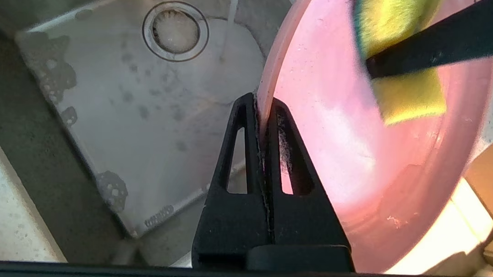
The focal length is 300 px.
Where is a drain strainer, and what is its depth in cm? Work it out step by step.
Location: (174, 30)
Edges: (142, 31), (208, 31)
Size in pixels = 208 − 142 = 66 px
Real size ≈ 11.7 cm
Depth = focal length × real size ÷ size in pixels = 300 × 11.7 ÷ 66 = 53.2 cm
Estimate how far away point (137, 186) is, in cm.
46.6
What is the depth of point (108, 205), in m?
0.452
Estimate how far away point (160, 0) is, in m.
0.541
